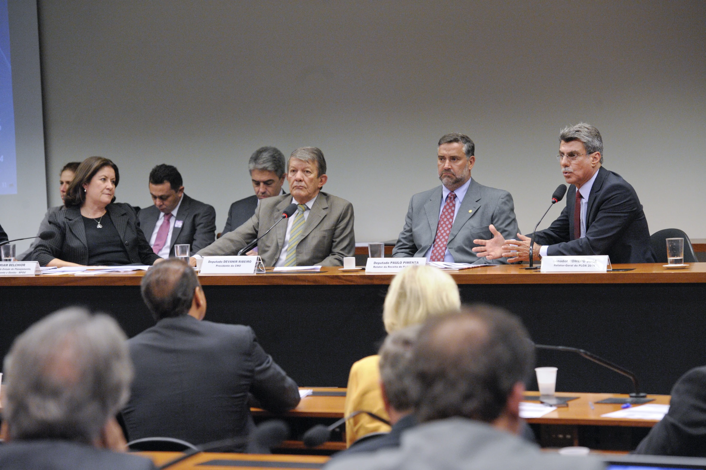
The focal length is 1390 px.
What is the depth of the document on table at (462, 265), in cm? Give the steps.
Edges: (427, 262), (496, 265)
True size parallel to the image plane ≈ 33.1 cm
Size in pixels = √((496 − 427)² + (265 − 262)²) = 69 px
Distance from the camera = focal length × true size / size in pixels = 1390 × 33.1 / 69 = 666.8 cm
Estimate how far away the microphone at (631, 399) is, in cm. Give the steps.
Edges: (535, 345), (649, 401)
True size parallel to the image plane ≈ 36.3 cm
Size in pixels = √((649 − 535)² + (401 − 345)²) = 127 px
Distance from the camera = focal length × true size / size in pixels = 1390 × 36.3 / 127 = 397.3 cm
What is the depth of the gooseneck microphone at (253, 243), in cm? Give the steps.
Edges: (240, 255), (297, 204)
True size parallel to the image plane ≈ 38.6 cm
Size in pixels = √((297 − 240)² + (255 − 204)²) = 76 px
Distance from the camera = focal length × true size / size in pixels = 1390 × 38.6 / 76 = 706.0 cm
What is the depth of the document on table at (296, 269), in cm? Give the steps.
Edges: (272, 269), (320, 269)
True size parallel to the image plane ≈ 23.4 cm
Size in pixels = 320 − 272 = 48 px
Distance from the camera = focal length × true size / size in pixels = 1390 × 23.4 / 48 = 677.6 cm
